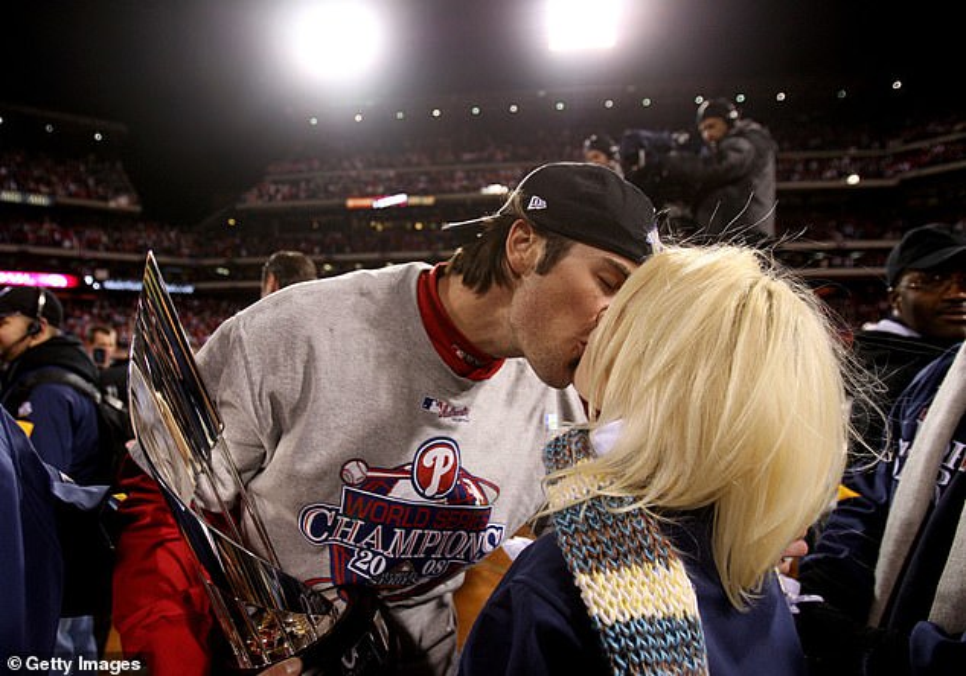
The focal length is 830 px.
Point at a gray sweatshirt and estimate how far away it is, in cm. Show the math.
Position in the image: (375, 437)
Edge pixels: (223, 325), (509, 535)
Size in pixels = sqrt((509 - 223)^2 + (535 - 325)^2) = 355 px
True size: about 51.8 cm
Depth = focal length * true size / size in pixels = 830 * 51.8 / 355 = 121.1 cm
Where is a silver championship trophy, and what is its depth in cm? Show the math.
Position in the image: (215, 530)
Edge pixels: (148, 253), (322, 673)
Size in pixels = sqrt((322 - 148)^2 + (673 - 253)^2) = 455 px
True size: about 49.9 cm
Depth = focal length * true size / size in pixels = 830 * 49.9 / 455 = 91.0 cm
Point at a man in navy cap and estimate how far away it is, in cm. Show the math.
Position in the image: (914, 314)
Edge pixels: (866, 442), (948, 226)
Size in pixels = sqrt((948 - 866)^2 + (442 - 226)^2) = 231 px
True size: about 52.8 cm
Depth = focal length * true size / size in pixels = 830 * 52.8 / 231 = 189.7 cm
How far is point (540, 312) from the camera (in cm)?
124.7
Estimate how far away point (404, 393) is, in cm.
122.0
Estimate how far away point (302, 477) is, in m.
1.170
